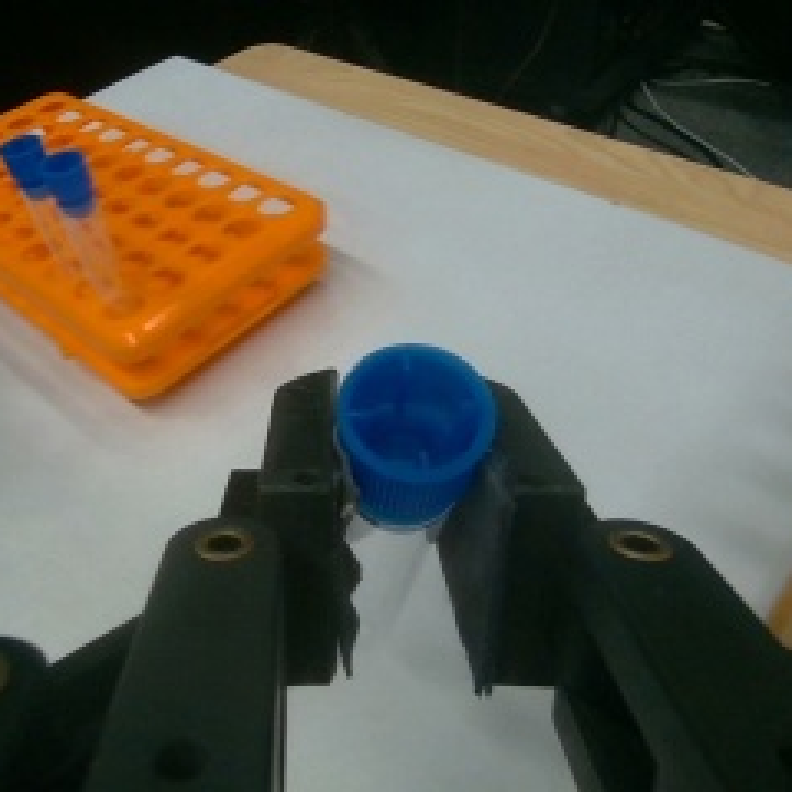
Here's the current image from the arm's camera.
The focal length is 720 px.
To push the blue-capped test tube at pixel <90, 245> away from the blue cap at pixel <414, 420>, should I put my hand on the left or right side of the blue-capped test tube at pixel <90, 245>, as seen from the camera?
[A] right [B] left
[A]

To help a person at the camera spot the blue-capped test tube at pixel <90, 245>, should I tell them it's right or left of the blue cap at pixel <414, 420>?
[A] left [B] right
[A]

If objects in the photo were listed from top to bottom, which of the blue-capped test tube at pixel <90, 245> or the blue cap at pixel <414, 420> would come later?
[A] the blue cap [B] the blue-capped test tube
[A]

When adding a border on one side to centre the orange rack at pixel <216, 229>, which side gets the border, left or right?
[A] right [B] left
[B]

